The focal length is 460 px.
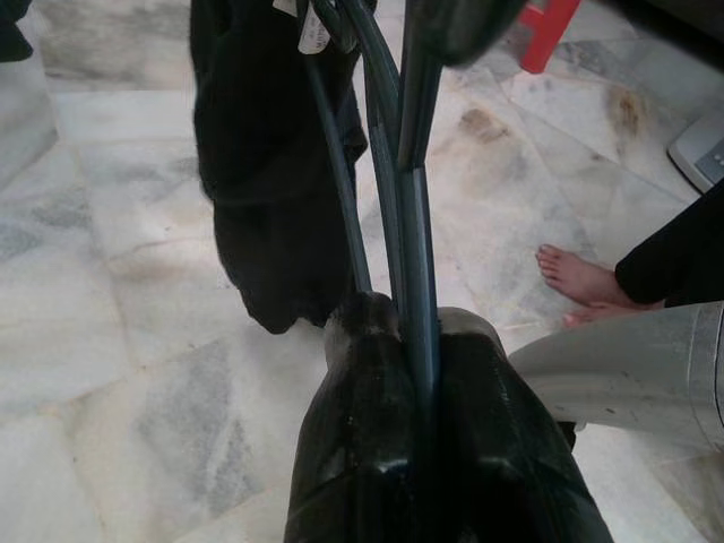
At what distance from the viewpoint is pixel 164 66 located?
0.91m

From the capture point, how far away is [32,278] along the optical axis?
0.72 meters

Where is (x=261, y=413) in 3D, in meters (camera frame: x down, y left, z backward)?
(0.219, 0.162, -0.714)

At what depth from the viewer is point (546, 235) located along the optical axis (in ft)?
3.12

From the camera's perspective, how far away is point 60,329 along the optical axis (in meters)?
0.70

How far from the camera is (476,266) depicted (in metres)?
0.89

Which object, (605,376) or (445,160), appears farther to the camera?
(445,160)

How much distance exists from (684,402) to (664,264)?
58.8 cm

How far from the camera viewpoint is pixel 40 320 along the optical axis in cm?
69.8

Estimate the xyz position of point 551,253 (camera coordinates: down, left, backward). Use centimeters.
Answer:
(-3.6, -36.5, -91.2)

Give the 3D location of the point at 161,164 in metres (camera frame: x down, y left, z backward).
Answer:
(-0.196, 0.374, -0.839)

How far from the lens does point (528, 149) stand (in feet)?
3.40

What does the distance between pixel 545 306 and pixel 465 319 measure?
877 mm

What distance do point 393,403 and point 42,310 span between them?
81.5 centimetres

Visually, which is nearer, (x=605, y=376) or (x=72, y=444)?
(x=605, y=376)

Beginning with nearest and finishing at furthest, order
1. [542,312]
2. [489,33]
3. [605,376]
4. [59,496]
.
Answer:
[489,33] → [605,376] → [59,496] → [542,312]

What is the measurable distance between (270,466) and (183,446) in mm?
130

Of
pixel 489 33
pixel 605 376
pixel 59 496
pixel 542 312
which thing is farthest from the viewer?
pixel 542 312

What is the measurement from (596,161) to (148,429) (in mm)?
1057

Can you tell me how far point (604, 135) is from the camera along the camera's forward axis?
43.53 inches

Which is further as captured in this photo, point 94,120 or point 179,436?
point 94,120

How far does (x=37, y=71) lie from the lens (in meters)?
0.85

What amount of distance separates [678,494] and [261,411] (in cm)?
71.5
